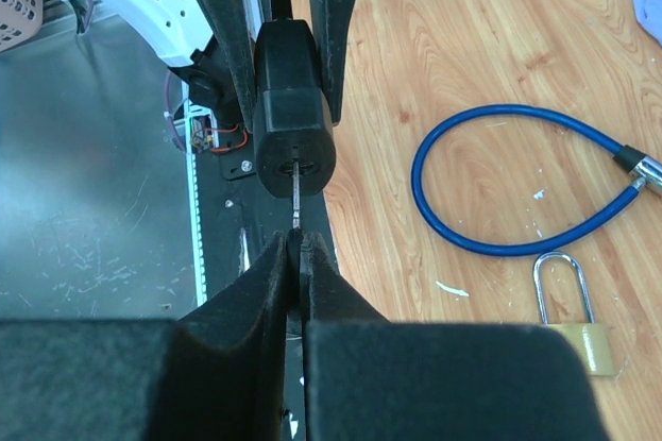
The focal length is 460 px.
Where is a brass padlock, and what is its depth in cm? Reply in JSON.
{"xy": [586, 335], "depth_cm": 41.0}
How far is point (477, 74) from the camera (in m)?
0.552
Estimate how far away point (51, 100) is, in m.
0.702
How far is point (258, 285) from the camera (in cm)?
9.8
